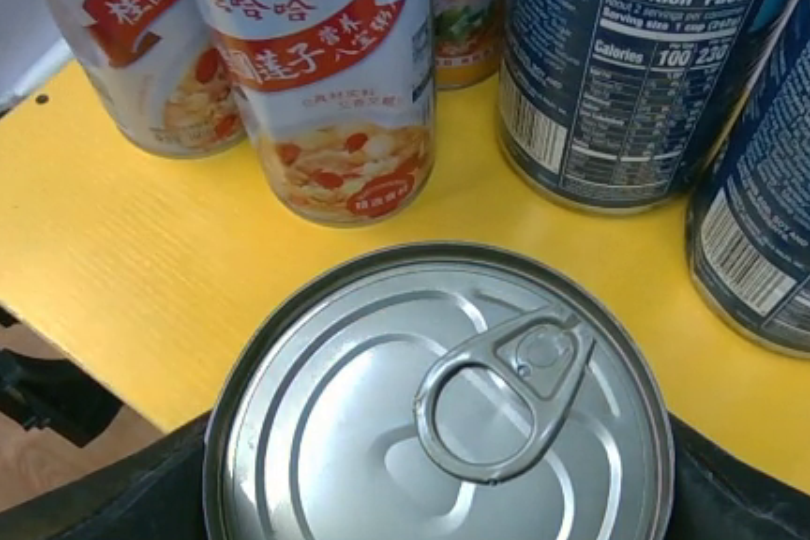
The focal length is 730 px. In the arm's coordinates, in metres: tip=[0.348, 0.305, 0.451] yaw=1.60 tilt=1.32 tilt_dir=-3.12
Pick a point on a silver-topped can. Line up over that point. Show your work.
Silver-topped can: pixel (439, 479)
Spot straight below the gripper: (443, 418)
Gap right in the image ≈ 0.000 m
Gap up in the image ≈ -0.022 m
Image right, in the arm's axes = (cos(yaw), sin(yaw)) = (cos(1.60), sin(1.60)) = (-0.029, 1.000)
Image up, in the arm's axes = (-sin(yaw), cos(yaw)) = (-1.000, -0.029)
Move = gap right × image right + gap up × image up = 0.000 × (-0.029, 1.000) + (-0.022) × (-1.000, -0.029) = (0.022, 0.001) m
Target = tip + move = (0.348, 0.305) + (0.022, 0.001) = (0.370, 0.306) m
Length of the move = √(0.022² + 0.001²) = 0.022 m
Already lined up (within 0.02 m)? 0.022 ≥ 0.02, so no
